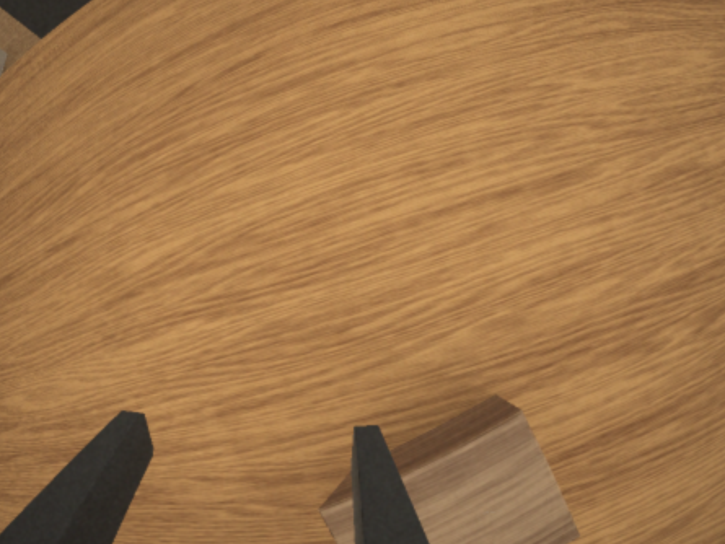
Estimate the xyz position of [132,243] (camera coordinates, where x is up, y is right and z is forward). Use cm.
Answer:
(2.0, -15.6, 25.0)

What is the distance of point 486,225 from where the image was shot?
0.21 metres

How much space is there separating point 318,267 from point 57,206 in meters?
0.24

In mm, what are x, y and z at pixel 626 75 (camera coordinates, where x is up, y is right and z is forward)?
(127, 175, 212)

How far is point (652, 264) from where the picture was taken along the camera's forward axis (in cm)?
18.9

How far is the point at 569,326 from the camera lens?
192mm

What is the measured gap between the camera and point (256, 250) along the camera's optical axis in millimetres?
231

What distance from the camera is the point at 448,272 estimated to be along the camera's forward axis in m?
0.21

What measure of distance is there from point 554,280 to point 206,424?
0.21 m

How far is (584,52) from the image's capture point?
220 mm

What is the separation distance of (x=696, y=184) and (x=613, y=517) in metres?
0.19

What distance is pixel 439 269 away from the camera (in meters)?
0.21

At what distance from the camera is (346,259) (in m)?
0.22

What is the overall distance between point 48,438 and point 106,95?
296mm
